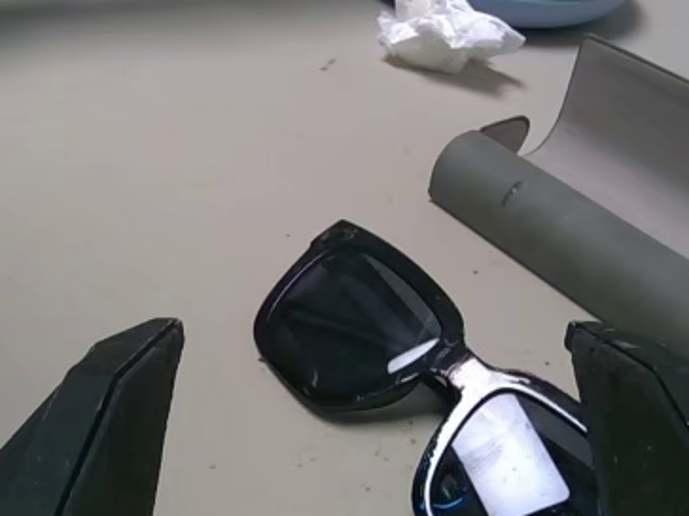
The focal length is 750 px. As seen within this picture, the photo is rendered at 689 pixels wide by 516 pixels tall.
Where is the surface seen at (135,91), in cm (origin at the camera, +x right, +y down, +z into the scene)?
(-9.1, -7.3, 32.3)

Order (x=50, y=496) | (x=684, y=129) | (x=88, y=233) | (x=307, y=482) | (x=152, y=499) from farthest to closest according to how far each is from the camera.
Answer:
(x=684, y=129)
(x=88, y=233)
(x=307, y=482)
(x=152, y=499)
(x=50, y=496)

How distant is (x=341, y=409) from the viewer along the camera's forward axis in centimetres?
20.2

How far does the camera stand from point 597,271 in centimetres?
24.9

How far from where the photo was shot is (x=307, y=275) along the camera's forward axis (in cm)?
22.8

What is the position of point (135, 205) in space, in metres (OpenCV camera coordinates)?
(-0.074, -0.019, 0.260)

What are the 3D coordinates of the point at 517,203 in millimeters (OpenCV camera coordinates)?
(61, -19, 268)

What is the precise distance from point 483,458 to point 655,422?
3.73 inches

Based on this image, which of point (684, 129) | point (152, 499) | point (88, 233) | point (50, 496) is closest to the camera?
point (50, 496)

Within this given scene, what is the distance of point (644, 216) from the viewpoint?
30.5 cm

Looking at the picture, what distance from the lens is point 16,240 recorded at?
235 mm

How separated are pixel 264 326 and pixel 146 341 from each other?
4.47 inches

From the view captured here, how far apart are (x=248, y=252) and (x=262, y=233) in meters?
0.012

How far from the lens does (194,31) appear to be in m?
0.378

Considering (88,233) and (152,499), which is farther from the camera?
(88,233)

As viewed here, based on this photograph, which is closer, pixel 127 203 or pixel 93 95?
pixel 127 203

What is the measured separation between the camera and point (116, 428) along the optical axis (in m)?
0.091

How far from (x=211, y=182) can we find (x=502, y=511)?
161 millimetres

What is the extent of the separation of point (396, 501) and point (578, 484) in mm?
44

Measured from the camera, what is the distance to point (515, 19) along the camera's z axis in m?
0.423

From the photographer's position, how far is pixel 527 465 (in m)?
0.185

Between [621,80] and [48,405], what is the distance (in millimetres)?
280

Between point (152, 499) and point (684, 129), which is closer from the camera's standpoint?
point (152, 499)
